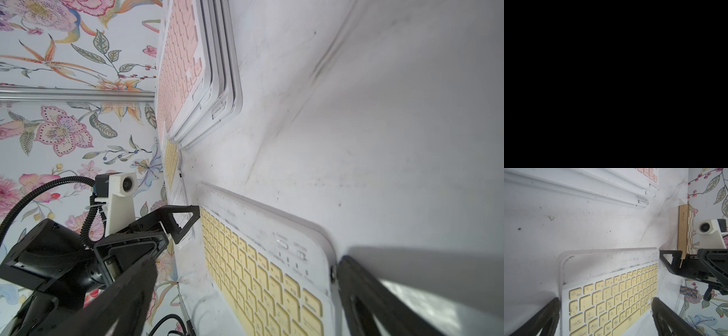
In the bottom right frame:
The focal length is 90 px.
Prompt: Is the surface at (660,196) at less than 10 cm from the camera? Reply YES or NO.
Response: NO

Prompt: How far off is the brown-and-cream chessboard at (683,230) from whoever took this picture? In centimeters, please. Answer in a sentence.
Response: It's roughly 39.1 cm from the lens.

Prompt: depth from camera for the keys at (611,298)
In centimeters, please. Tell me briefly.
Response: About 13.8 cm.

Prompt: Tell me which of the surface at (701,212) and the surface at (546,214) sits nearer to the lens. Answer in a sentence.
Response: The closer one is the surface at (546,214).

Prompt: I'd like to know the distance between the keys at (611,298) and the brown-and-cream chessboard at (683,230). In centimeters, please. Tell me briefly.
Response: Straight line: 39.4 cm.

